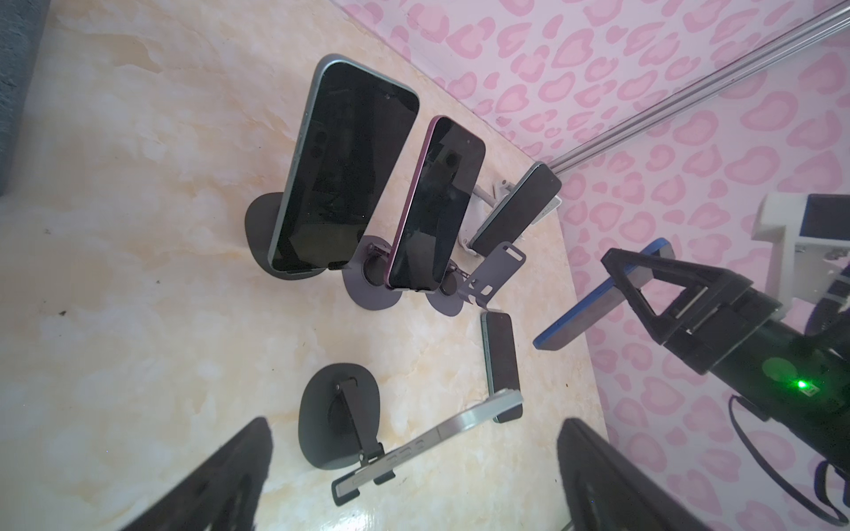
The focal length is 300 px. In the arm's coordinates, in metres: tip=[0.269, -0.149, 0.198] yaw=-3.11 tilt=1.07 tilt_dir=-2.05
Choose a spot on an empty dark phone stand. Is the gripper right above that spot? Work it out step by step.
Empty dark phone stand: pixel (492, 275)
Spot straight below the gripper: (241, 418)
Offset right in the image ≈ 0.226 m
Offset up in the image ≈ 0.140 m
Image right, in the arm's axes = (cos(yaw), sin(yaw)) = (cos(-3.11), sin(-3.11)) = (-1.000, -0.032)
Image up, in the arm's axes = (-sin(yaw), cos(yaw)) = (0.032, -1.000)
Move = offset right × image right + offset up × image up = 0.226 × (-1.000, -0.032) + 0.140 × (0.032, -1.000) = (-0.222, -0.147) m
Target = tip + move = (0.269, -0.149) + (-0.222, -0.147) = (0.047, -0.296) m
Length of the move = √((-0.222)² + (-0.147)²) = 0.266 m
Lined up (within 0.02 m)? 0.266 ≥ 0.02, so no
